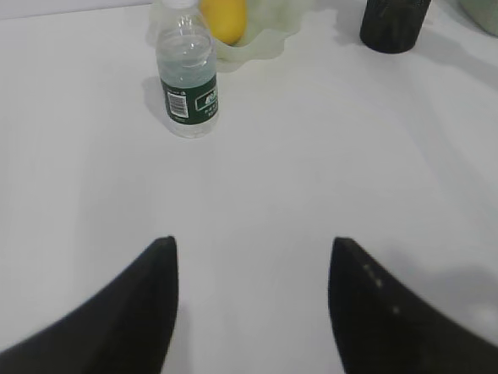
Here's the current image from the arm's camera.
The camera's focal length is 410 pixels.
- how much further forward from the jaw tips to the bottle at 186,47
In m, please.
- ~0.306 m.
- Horizontal alignment with the bottle at 186,47 requires moving which way, left or right?
- Left.
